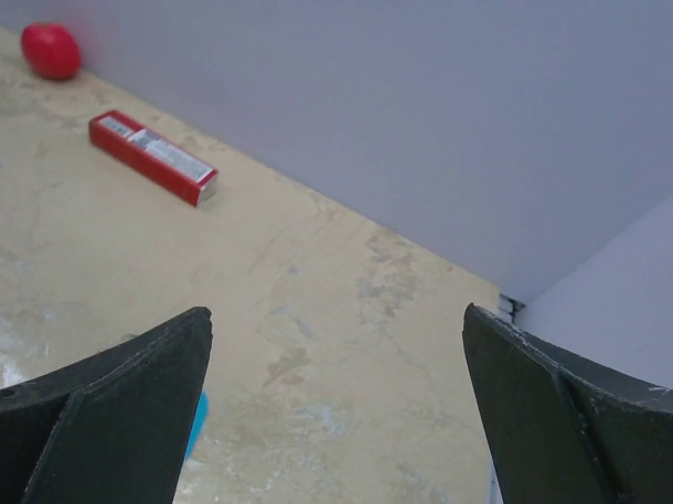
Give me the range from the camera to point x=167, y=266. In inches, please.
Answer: 22.1
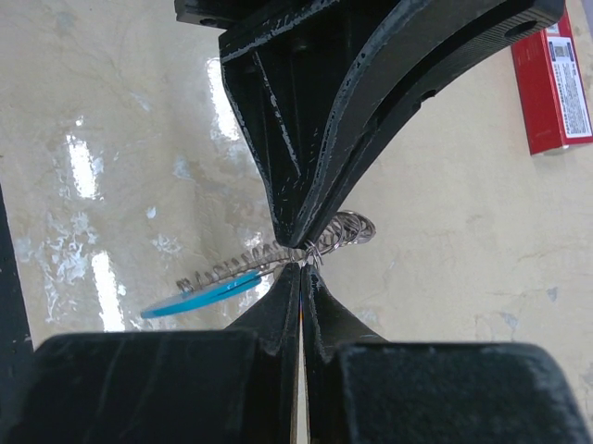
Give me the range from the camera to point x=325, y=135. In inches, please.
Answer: 4.6
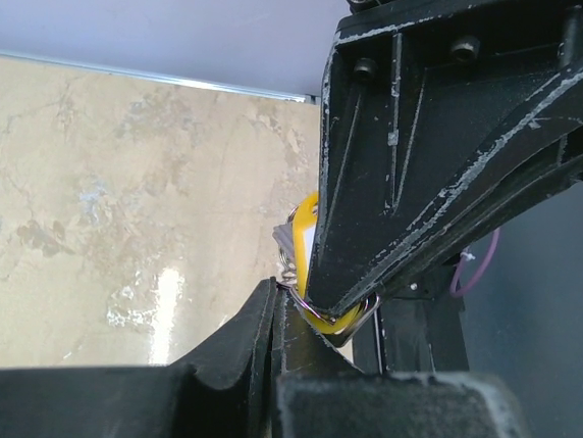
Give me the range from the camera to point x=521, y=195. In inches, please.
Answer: 4.2
